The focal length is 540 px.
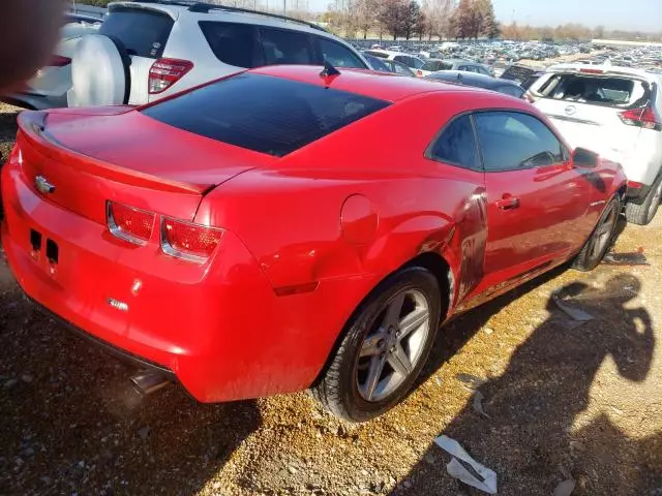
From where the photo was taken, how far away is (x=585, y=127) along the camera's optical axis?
6.24 m

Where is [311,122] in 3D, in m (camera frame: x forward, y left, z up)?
(2.45, 0.09, 0.57)

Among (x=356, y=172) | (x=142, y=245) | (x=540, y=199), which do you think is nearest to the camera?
(x=142, y=245)

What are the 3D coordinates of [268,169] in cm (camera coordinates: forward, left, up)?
(201, 23, 29)

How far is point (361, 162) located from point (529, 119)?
1.80m

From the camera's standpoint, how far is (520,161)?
10.7 ft

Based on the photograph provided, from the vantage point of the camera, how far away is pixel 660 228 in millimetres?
6543

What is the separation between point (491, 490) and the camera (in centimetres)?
226

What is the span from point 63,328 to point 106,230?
49 cm

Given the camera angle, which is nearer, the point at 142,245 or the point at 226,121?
the point at 142,245

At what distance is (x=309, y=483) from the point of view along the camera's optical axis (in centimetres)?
216

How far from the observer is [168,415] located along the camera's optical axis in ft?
7.80

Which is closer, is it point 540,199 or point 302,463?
point 302,463

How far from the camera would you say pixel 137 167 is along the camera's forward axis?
190 centimetres

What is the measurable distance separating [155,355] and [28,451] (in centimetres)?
77

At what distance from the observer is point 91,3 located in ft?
101

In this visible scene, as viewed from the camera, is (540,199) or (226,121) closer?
(226,121)

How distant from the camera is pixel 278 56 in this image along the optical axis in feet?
19.3

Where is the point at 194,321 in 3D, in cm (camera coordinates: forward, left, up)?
(176, 44, -24)

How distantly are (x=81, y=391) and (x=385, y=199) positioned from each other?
1.61 metres

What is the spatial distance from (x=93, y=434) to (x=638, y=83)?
667 cm

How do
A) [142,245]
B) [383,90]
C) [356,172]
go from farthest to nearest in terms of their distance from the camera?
[383,90] → [356,172] → [142,245]

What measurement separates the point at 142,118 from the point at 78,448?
1.51m
